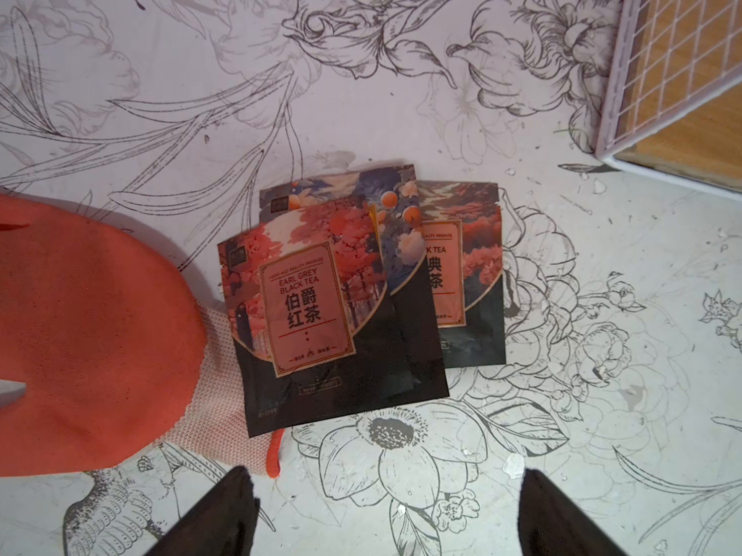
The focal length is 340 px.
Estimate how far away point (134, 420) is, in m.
0.161
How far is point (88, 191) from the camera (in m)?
0.169
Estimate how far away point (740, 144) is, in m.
0.162
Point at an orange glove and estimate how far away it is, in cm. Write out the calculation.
Pixel: (51, 325)
Opposite edges: (64, 211), (64, 472)
Size in pixels = 472 - 211 = 261 px
Real size ≈ 11.4 cm
Distance from the camera = focal length × real size / size in pixels = 340 × 11.4 / 261 = 14.9 cm
